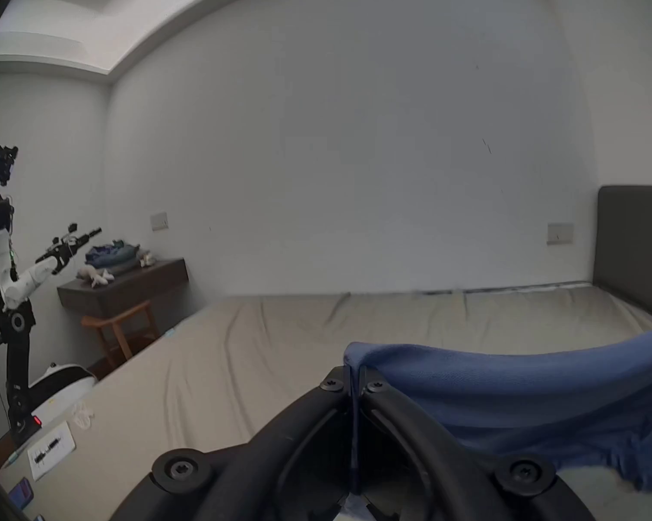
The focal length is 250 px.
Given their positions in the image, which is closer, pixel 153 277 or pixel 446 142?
pixel 446 142

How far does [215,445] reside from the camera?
37.9 cm

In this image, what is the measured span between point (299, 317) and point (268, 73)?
1.145 metres

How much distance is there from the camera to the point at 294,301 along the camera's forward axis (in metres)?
1.120

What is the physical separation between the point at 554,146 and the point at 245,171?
58.05 inches

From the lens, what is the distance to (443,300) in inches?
36.09

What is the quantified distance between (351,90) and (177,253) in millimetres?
1301

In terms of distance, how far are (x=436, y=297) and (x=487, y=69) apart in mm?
1075

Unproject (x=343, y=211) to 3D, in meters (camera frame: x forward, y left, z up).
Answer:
(1.039, -0.071, 0.210)

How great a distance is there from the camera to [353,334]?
775 mm

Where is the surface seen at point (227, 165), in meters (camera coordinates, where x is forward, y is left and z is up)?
(1.124, 0.501, 0.473)

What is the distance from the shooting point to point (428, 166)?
0.902 meters

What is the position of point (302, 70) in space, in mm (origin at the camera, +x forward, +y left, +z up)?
(924, 138, 884)

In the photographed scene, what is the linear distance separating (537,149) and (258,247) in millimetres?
1398

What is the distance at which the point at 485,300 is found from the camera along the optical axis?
0.846m

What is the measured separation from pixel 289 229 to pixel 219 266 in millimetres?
478

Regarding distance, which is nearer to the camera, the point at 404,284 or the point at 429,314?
the point at 429,314

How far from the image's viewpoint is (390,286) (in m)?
1.065

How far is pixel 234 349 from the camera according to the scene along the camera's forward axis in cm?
75.7

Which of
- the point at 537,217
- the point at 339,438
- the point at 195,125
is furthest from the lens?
the point at 195,125

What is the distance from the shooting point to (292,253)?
3.759 feet

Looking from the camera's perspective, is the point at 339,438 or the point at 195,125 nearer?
the point at 339,438

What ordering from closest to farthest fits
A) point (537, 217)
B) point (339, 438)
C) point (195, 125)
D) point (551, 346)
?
point (339, 438) → point (551, 346) → point (537, 217) → point (195, 125)
